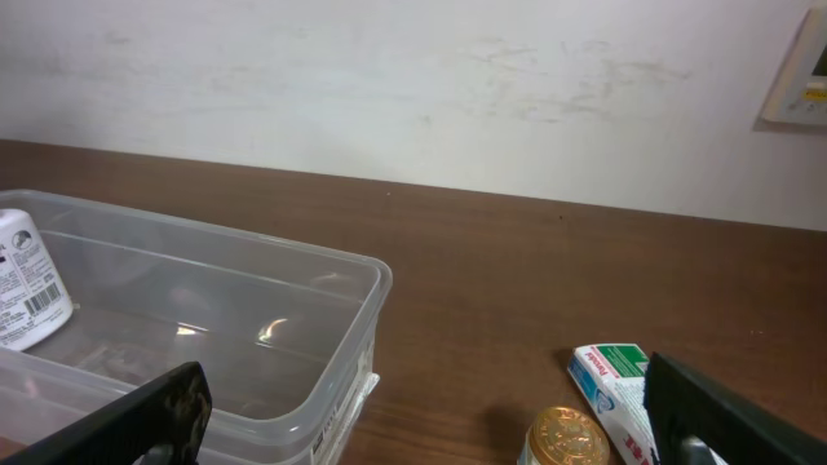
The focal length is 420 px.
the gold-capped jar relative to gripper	right 82 mm, then down 121 mm, then forward 83 mm
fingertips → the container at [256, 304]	241 mm
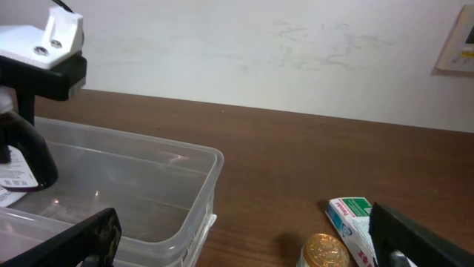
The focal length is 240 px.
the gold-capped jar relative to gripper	right 82 mm, then down 121 mm, then forward 82 mm
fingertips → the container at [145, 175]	242 mm
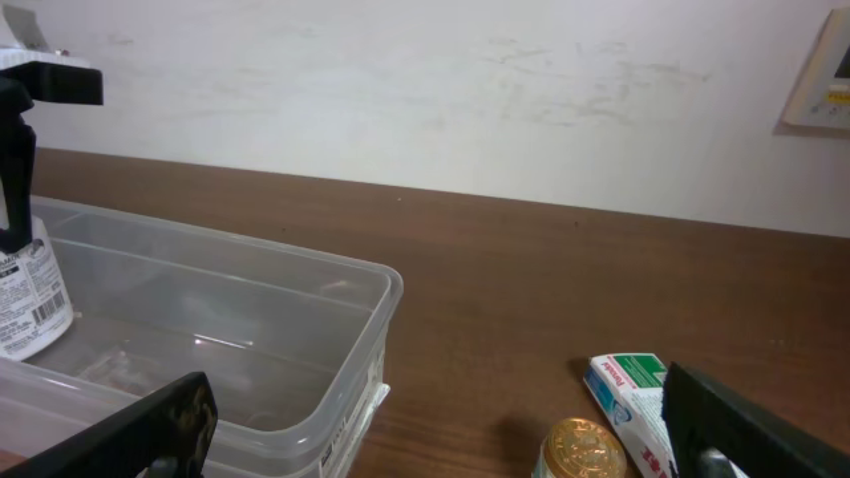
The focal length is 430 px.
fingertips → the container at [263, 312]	240 mm
